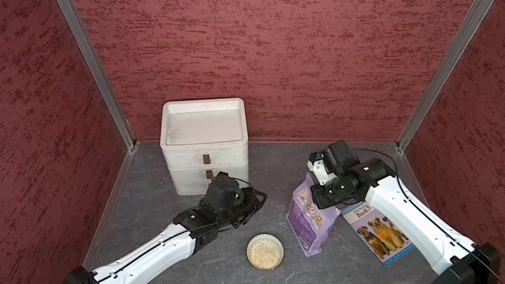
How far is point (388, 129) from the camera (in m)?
1.218
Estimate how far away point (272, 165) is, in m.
1.155
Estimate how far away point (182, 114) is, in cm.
98.4
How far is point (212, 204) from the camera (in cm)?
61.1
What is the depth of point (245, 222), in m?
0.740
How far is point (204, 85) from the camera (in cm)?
105.0
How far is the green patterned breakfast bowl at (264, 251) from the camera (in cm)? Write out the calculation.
Physical span ≈ 12.1 cm
Edge pixels: (245, 251), (284, 251)
Apparent span = 284 - 245 = 39 px
Focal length ≈ 280 px
Depth = focal length × physical span / apparent span = 280 × 12.1 / 39 = 86.9 cm
